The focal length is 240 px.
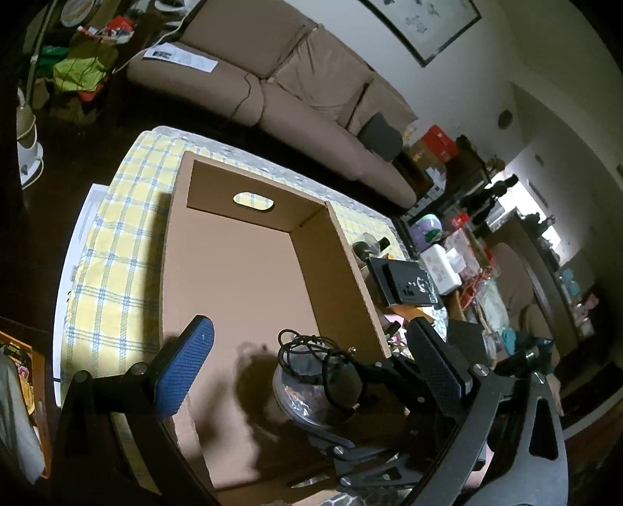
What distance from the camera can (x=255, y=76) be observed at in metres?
1.031

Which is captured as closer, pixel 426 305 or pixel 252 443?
pixel 252 443

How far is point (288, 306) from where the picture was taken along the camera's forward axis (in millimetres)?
321

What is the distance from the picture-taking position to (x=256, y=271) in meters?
0.323

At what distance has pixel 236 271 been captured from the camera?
0.301 metres

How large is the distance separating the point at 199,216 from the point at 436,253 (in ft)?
2.398

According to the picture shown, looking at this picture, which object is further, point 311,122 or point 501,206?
point 501,206

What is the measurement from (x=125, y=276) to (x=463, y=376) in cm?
28.4

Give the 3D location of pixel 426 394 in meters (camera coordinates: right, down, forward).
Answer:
(0.104, 0.128, 0.168)

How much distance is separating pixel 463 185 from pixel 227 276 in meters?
2.789

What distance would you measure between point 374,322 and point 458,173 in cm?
271.7

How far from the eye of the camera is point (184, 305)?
0.228m

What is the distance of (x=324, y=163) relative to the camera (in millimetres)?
1093

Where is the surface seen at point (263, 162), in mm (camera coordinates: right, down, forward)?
(-106, -201, 515)

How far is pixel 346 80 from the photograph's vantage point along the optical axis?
122.0 centimetres

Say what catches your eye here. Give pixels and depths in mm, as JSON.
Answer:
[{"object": "yellow checked tablecloth", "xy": [113, 249], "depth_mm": 201}, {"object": "white box", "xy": [444, 269], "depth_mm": 712}, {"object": "black flat case", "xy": [405, 280], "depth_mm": 382}, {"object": "brown sofa", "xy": [292, 90], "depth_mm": 1145}]

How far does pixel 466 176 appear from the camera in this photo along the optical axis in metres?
2.197

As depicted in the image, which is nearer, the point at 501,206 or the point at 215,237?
the point at 215,237
